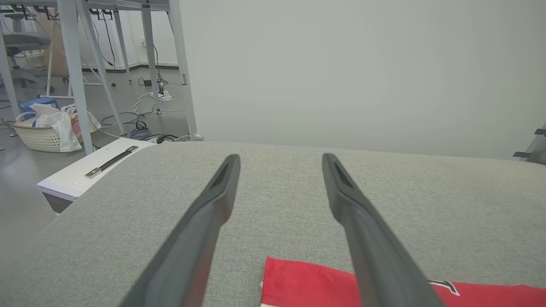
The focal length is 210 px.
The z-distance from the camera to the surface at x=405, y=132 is 681 mm.
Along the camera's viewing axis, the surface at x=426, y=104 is 627 mm out.
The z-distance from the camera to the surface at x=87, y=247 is 247 mm.
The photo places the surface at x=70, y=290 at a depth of 203 mm.
